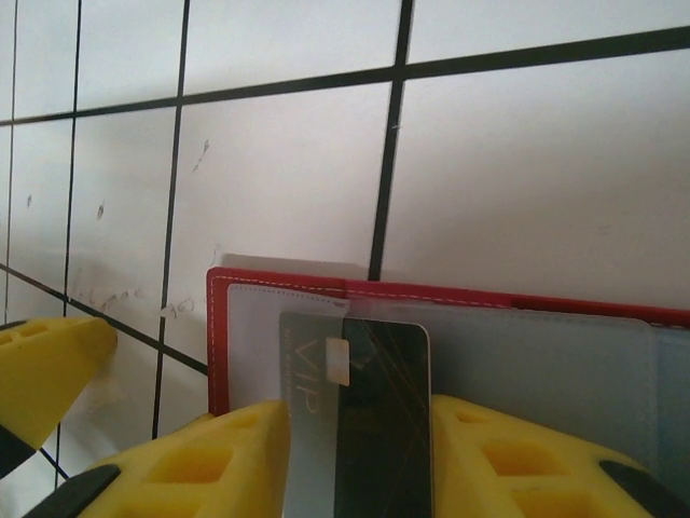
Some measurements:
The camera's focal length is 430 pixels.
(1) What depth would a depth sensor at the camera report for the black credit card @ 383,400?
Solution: Approximately 0.100 meters
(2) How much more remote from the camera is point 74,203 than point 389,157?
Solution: Approximately 0.117 meters
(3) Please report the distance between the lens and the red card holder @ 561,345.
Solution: Approximately 0.085 meters
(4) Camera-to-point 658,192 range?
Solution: Approximately 0.077 meters
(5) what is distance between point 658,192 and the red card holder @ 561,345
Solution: Approximately 0.033 meters
